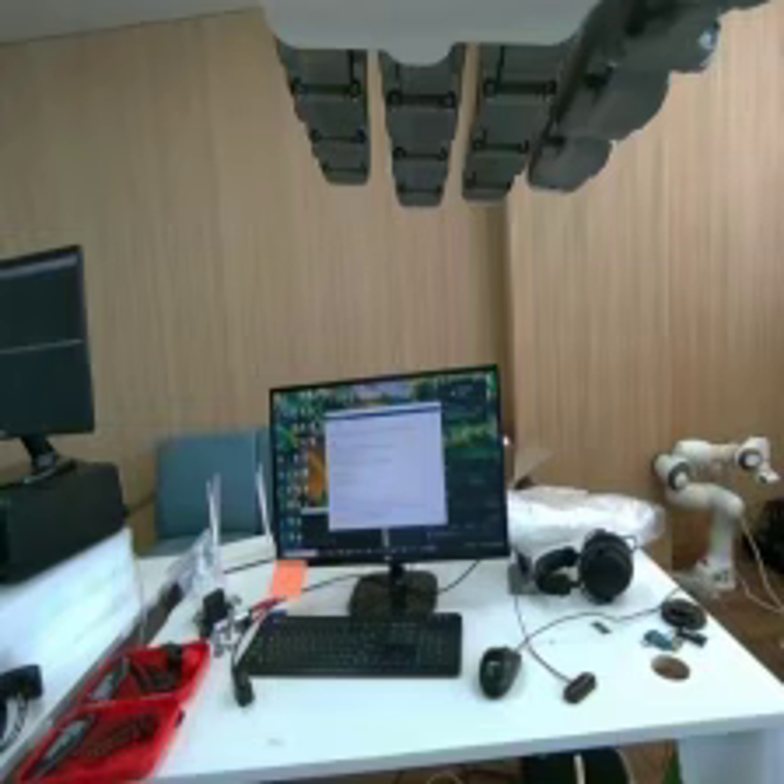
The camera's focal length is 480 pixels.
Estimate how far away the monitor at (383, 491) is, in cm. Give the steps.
Real span ≈ 54.2 cm
Edge pixels: (273, 499), (503, 484)
Span in the image = √((503 - 273)² + (499 - 484)²) = 230 px
Depth = focal length · real span / span in the image = 480 · 54.2 / 230 = 113.1 cm
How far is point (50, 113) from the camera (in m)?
2.766
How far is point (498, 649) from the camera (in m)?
0.870
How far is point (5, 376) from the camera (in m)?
1.135
